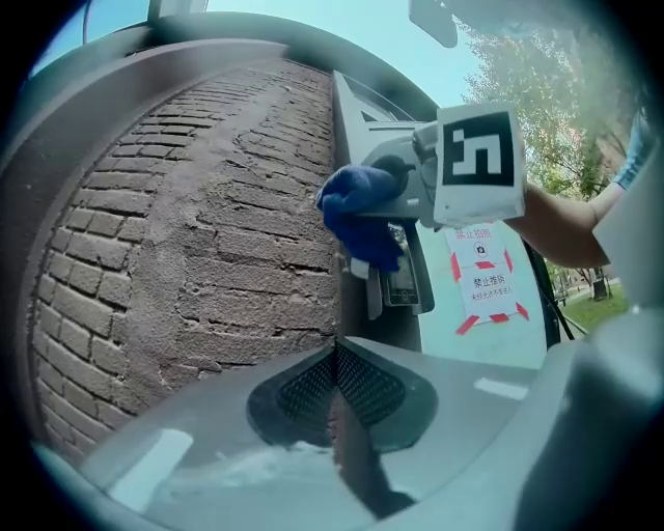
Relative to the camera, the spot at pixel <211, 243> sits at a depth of ten inches.
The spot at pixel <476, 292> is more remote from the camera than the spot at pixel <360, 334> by eight inches.
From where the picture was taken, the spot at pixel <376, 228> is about eight inches away.
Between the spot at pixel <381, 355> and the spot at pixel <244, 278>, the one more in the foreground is the spot at pixel <381, 355>.
